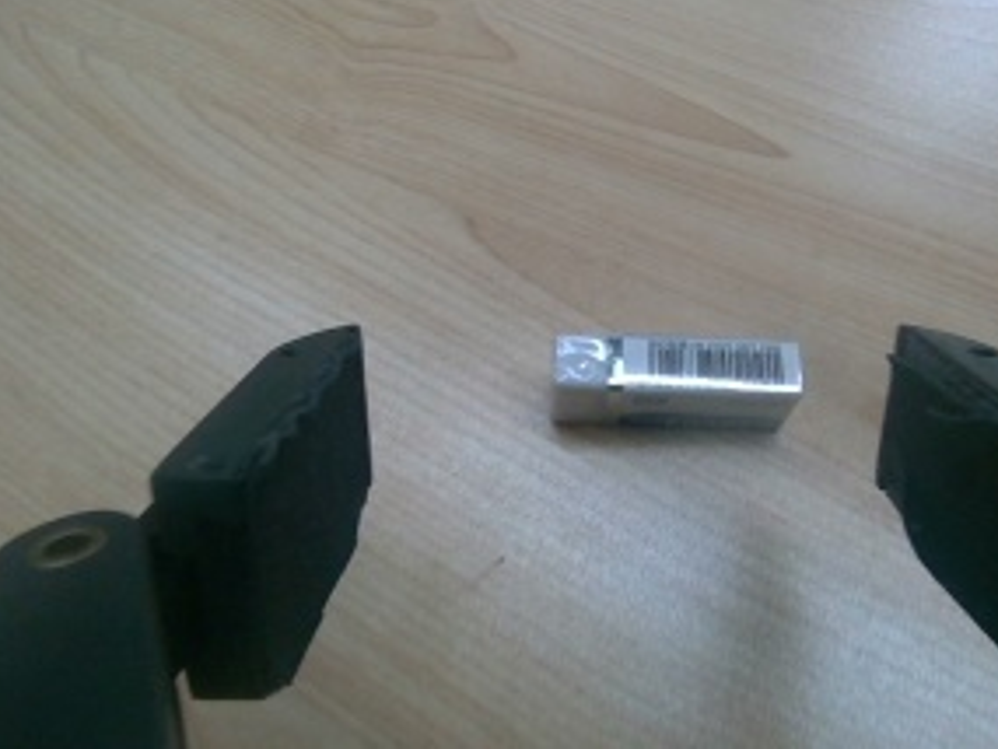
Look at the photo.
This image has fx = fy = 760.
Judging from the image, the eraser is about 43 millimeters long.
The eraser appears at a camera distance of 131 millimeters.
